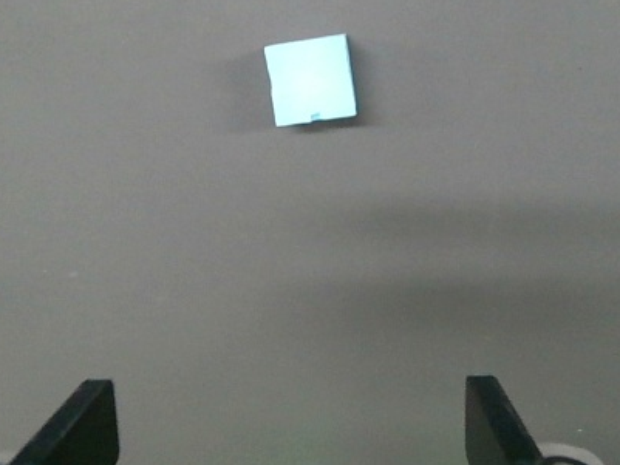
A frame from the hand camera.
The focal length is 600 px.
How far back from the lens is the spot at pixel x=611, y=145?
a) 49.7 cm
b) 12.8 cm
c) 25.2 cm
a
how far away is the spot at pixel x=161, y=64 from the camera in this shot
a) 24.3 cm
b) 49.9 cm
b
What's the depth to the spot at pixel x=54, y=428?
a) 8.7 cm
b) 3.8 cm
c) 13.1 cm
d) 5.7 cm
c
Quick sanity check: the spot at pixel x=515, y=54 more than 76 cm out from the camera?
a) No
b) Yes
a
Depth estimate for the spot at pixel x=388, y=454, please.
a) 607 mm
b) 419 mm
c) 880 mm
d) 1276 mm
a
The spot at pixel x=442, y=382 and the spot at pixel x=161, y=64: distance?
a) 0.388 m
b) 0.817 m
a
